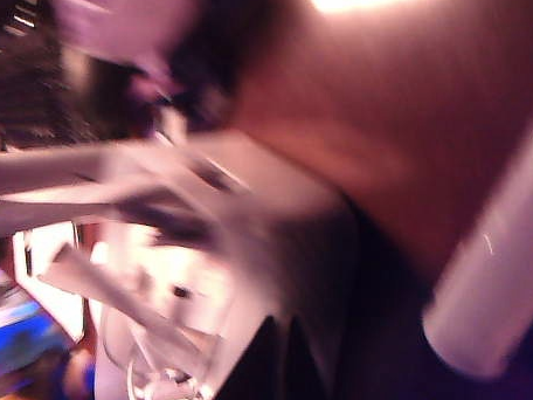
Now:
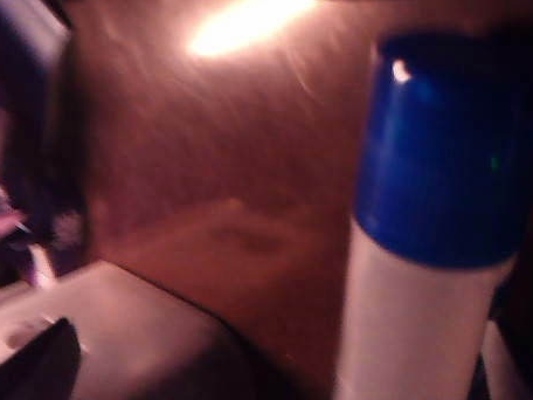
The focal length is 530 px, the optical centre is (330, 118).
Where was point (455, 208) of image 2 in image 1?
out of view
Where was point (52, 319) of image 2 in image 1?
[211, 154]
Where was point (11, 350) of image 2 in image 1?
[187, 163]
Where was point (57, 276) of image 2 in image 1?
[187, 137]
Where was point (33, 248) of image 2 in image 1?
[167, 112]
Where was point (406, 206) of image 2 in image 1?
out of view
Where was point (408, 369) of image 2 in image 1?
out of view
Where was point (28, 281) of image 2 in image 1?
[144, 137]
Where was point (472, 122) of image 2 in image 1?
out of view
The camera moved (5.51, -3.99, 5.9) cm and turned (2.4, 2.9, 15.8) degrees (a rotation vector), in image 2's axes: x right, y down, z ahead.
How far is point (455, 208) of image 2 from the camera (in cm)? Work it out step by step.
Match in image 1: out of view, so can't triangulate
Estimated depth ≈ 10.0 cm
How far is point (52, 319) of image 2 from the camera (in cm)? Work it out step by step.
Match in image 1: (211, 154)
Lens distortion: small
With the camera's turn undone = (211, 154) rotated by (-2.4, -2.9, -15.8) degrees = (200, 212)
Parallax in x = 200 - 52 = 148 px
Pixels from centre = 200 - 330 = -130 px
Depth = (focal length * move right - pixels from centre * move ahead) / parallax = (530 * 5.51 - (-130) * 5.9) / 148 = (2920.3 - (-767)) / 148 = 3687.3 / 148 = 24.9 cm
